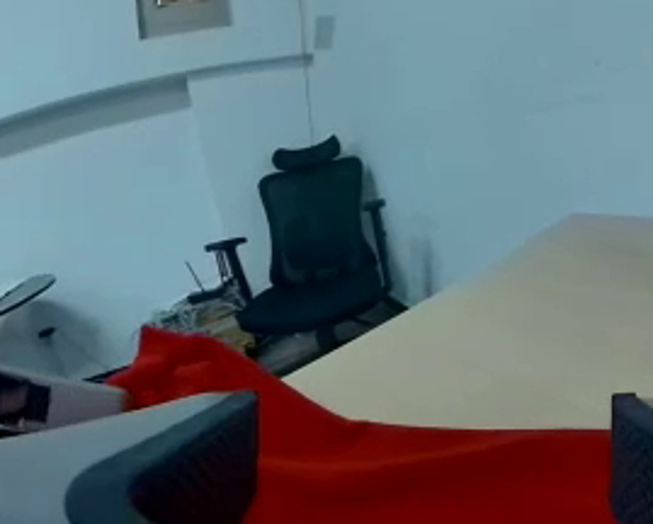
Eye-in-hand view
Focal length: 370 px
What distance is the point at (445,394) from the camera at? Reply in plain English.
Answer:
Measured from the camera, the point at (445,394) is 26.9 cm away.
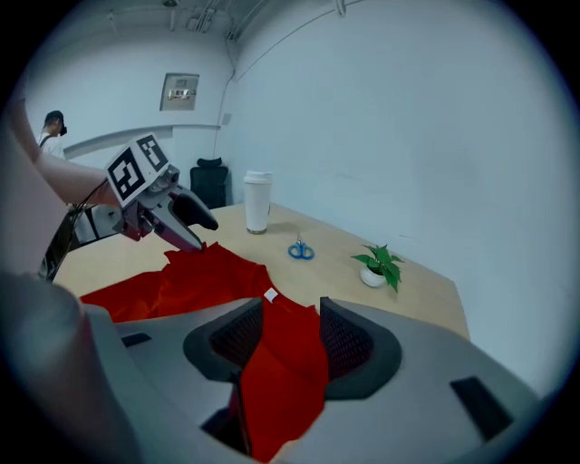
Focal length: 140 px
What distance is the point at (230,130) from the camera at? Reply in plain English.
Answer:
Measured from the camera, the point at (230,130) is 144.9 cm away.
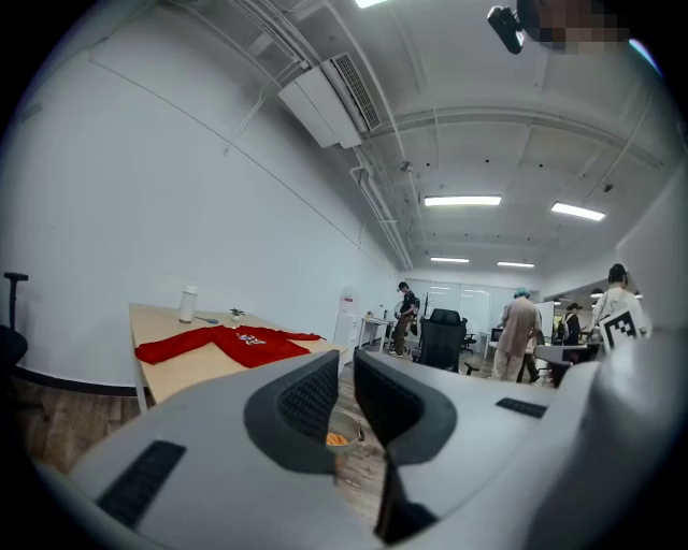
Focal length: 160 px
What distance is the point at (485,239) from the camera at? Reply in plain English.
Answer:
Measured from the camera, the point at (485,239) is 427.1 cm away.
